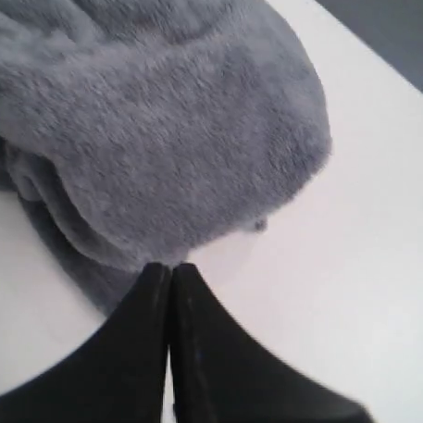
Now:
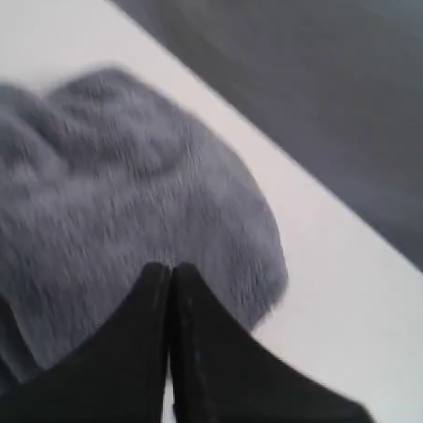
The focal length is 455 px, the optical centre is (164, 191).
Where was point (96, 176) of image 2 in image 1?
[131, 40]
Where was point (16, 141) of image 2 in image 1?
[50, 6]
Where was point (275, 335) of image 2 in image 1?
[317, 206]
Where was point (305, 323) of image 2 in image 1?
[349, 195]
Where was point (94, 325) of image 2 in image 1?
[132, 182]
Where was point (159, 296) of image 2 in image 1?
on the gripper
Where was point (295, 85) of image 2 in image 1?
out of view
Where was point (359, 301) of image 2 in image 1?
[409, 174]
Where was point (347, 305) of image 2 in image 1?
[396, 179]
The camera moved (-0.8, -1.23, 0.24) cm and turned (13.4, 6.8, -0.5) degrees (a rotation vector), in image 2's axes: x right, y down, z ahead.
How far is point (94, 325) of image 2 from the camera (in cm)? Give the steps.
Match in image 1: (132, 182)
Lens distortion: small
With the camera's turn undone = (132, 182) rotated by (-13.4, -6.8, 0.5) degrees = (75, 290)
Shift in y = 290 - 325 = -35 px
Pixels from centre = 290 - 191 = 99 px
Depth = (focal length × move down - pixels from centre × move ahead) / shift = (455 × (-1.23) - 99 × 0.24) / (-35) = (-559.65 - 23.76) / (-35) = -583.41 / (-35) = 16.7 cm
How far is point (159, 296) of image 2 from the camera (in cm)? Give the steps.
Match in image 1: it moves with the camera, so can't triangulate
Estimated depth ≈ 9.6 cm
